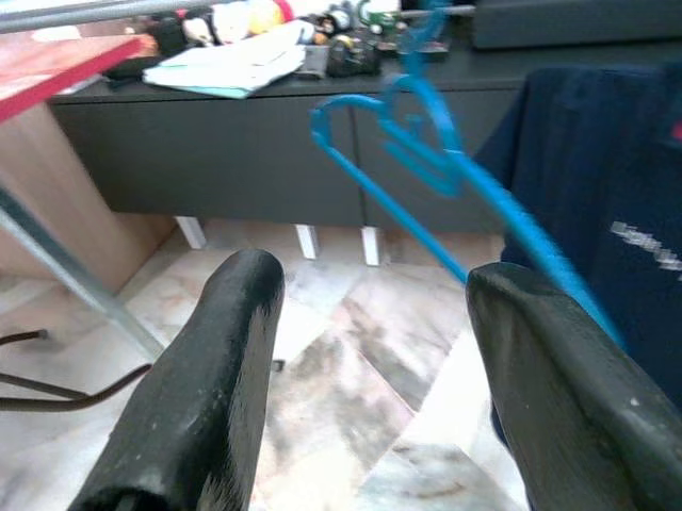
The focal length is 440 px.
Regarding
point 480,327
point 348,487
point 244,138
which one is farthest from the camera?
point 244,138

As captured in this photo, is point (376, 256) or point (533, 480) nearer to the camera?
point (533, 480)

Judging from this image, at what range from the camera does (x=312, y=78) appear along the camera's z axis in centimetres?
84.4

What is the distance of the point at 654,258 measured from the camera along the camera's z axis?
0.291 m

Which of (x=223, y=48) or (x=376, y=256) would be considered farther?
(x=376, y=256)

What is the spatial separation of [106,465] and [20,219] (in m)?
0.499

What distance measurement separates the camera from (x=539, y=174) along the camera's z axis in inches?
13.83

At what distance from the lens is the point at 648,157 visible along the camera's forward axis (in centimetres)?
27.1

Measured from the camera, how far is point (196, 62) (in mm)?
913

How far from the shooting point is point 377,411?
901 millimetres

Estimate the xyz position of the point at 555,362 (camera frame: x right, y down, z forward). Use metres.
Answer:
(0.031, 0.016, 0.066)

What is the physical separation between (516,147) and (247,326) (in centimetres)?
34.9

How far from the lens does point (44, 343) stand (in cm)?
116.7

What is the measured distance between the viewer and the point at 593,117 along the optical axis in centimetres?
29.2

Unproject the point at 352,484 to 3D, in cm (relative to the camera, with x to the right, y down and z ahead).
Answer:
(0.7, 41.9, 80.2)

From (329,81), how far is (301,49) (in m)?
0.140

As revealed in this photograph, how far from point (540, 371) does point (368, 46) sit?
33.62 inches

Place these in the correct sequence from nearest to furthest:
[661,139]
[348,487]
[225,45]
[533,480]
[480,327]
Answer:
[533,480], [480,327], [661,139], [348,487], [225,45]

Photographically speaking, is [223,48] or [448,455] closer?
[448,455]

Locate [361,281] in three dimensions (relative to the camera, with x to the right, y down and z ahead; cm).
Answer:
(3.7, 6.6, 118.3)

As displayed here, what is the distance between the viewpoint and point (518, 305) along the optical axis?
7.7 cm

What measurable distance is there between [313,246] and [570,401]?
3.896 feet

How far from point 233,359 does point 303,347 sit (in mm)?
1009
